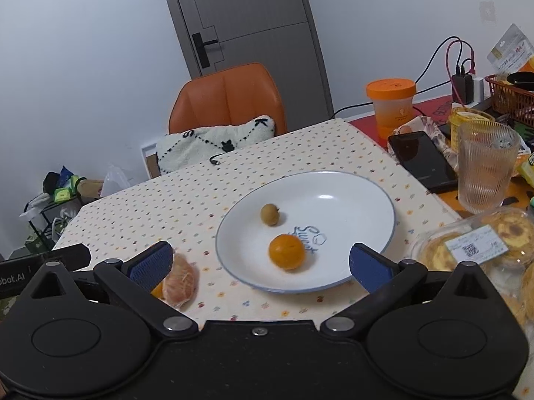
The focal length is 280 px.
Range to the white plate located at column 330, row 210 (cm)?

Estimated at 35.8 cm.

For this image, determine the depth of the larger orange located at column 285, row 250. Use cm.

Depth: 28.8 cm.

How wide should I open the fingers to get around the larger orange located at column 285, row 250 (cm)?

Something like 4.2 cm.

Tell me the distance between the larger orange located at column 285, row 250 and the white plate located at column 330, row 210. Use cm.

Looks like 10.2 cm.

